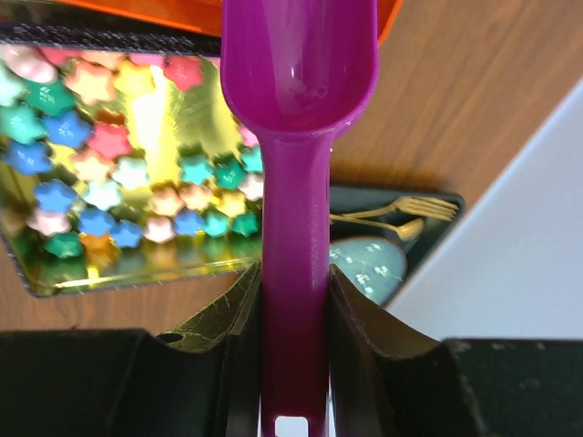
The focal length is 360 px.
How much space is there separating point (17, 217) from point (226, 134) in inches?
5.59

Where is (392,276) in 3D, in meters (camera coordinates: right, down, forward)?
(0.121, 0.068, 0.467)

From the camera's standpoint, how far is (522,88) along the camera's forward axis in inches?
13.39

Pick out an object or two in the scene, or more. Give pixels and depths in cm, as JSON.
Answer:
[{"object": "glossy purple plastic scoop", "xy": [295, 182], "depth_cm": 11.6}]

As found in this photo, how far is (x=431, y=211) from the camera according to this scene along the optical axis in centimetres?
40.0

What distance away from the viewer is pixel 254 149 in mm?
263

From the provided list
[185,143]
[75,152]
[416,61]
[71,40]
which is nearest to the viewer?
[71,40]

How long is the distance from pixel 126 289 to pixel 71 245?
0.10 metres

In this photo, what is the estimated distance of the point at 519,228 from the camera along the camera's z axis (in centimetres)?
41.7

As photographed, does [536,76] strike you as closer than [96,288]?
No

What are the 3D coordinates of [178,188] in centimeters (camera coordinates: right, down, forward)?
(-9.2, -2.7, 27.3)

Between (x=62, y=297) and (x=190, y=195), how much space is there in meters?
0.17

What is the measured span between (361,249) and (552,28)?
0.871 feet

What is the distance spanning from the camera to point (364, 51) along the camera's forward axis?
115mm

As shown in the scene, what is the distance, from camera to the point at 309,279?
114 millimetres

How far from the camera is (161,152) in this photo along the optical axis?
9.83 inches

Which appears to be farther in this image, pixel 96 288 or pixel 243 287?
pixel 96 288

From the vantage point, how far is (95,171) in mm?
223
